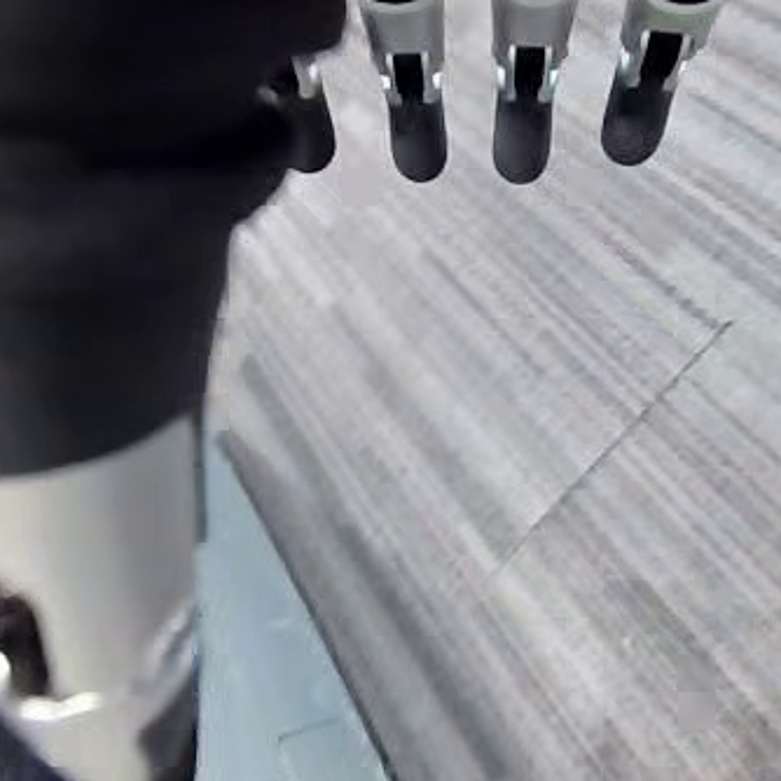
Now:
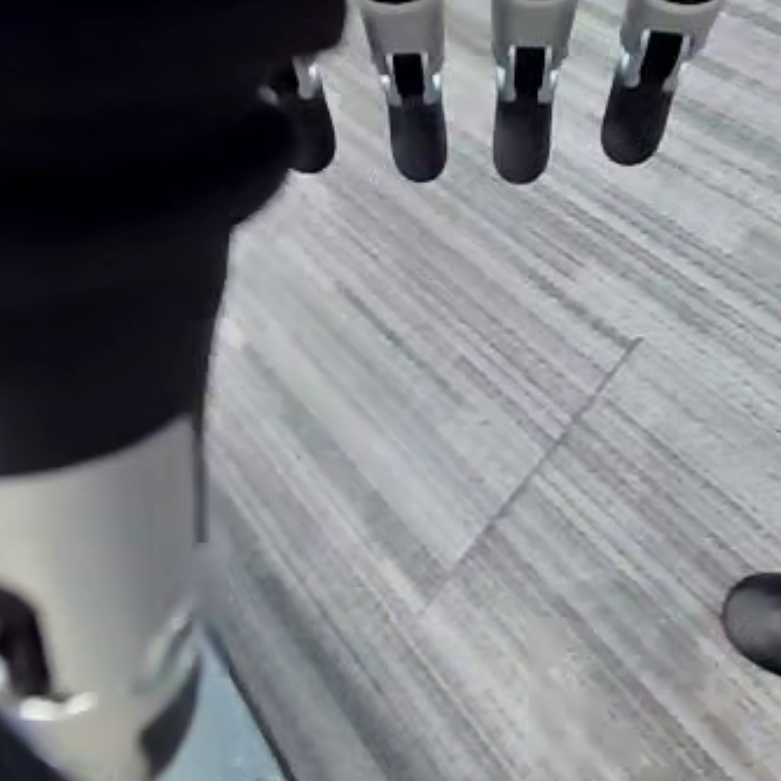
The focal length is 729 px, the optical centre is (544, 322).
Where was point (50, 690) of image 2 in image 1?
on the gripper
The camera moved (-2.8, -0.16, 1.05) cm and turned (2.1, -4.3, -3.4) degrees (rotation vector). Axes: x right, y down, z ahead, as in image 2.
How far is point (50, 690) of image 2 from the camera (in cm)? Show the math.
Match in image 1: it moves with the camera, so can't triangulate
Depth by eye ≈ 31.1 cm
